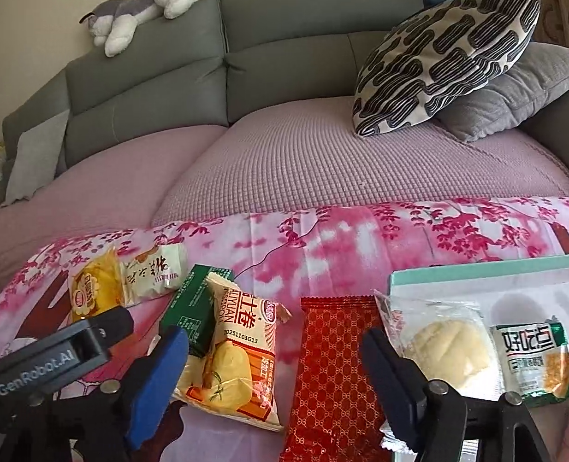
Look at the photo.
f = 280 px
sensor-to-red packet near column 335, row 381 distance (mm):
146
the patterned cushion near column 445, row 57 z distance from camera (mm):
312
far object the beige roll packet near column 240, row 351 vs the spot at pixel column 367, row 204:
spot at pixel column 367, row 204
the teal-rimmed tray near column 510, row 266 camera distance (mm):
165
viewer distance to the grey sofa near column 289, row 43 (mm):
741
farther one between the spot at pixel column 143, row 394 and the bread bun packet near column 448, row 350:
bread bun packet near column 448, row 350
